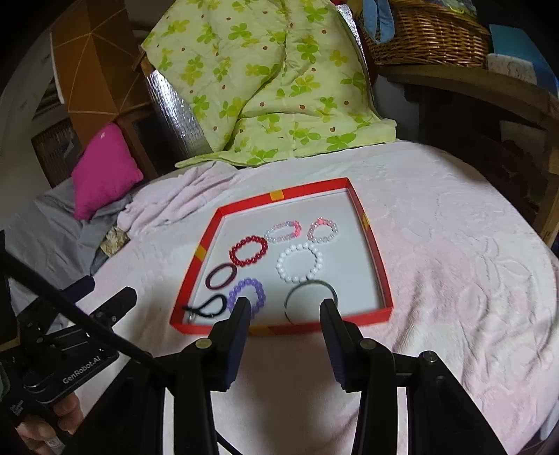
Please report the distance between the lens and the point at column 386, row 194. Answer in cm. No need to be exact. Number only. 35
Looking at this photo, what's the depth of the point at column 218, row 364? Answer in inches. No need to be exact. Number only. 3
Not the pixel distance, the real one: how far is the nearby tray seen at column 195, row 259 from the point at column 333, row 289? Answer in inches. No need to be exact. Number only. 9
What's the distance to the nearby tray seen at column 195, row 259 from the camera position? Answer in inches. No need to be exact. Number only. 13
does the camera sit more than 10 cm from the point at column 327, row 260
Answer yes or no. Yes
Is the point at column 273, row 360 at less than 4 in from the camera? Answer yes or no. No
